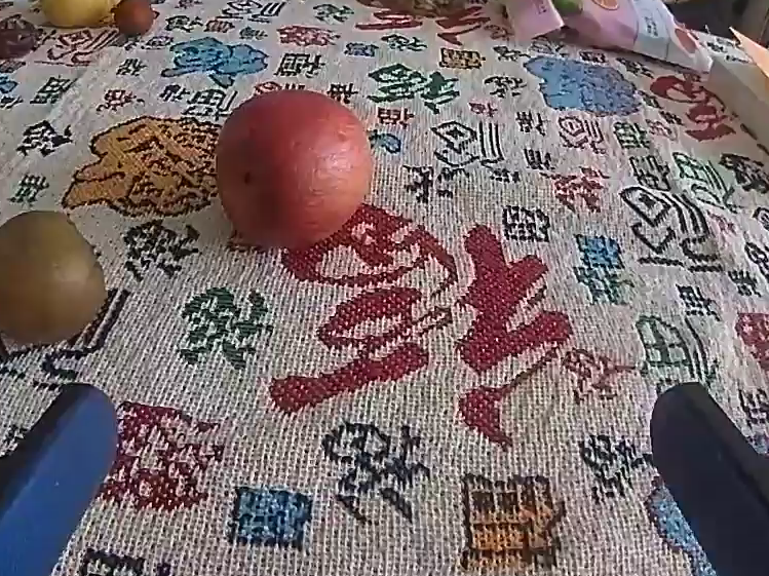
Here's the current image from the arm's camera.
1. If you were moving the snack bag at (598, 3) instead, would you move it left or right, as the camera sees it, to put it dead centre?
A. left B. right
A.
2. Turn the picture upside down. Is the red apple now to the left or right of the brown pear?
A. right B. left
B.
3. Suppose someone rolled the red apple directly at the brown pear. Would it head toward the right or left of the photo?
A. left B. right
A.
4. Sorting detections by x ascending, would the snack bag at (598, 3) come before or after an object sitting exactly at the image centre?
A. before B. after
B.
